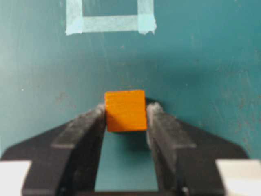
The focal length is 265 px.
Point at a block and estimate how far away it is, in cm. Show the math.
Position in the image: (126, 110)
Edges: (106, 113), (145, 110)
Size in pixels = √((145 - 106)² + (113 - 110)²) = 39 px
True size ≈ 2.3 cm
Depth = focal length · true size / size in pixels = 265 · 2.3 / 39 = 15.6 cm
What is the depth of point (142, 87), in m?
0.185
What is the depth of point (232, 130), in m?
0.181
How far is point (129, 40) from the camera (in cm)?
19.0
